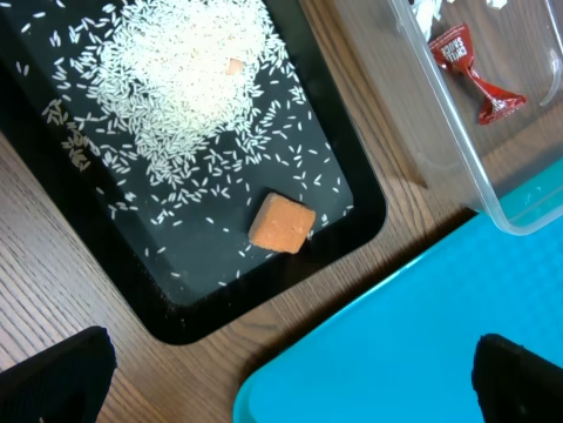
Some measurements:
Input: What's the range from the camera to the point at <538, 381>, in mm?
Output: roughly 70 mm
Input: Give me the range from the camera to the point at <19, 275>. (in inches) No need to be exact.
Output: roughly 11 in
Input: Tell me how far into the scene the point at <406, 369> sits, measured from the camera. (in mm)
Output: roughly 348 mm
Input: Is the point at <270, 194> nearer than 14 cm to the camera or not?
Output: no
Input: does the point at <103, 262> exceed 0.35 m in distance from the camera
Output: no
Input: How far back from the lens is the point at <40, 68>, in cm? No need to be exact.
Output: roughly 25 cm
